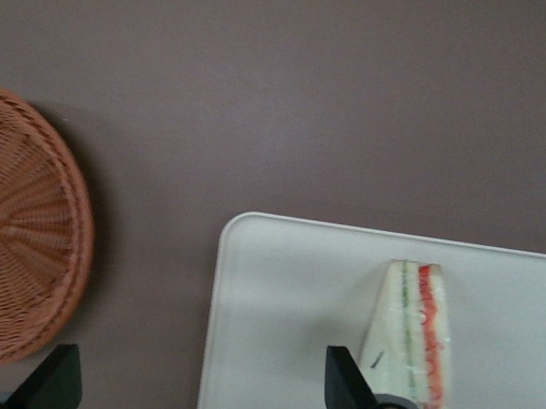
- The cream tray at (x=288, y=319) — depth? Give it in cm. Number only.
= 42.7
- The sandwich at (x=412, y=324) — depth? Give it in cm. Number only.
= 35.5
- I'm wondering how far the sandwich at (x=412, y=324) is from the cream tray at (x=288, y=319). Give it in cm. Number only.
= 12.2
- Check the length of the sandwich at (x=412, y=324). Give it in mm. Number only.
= 123
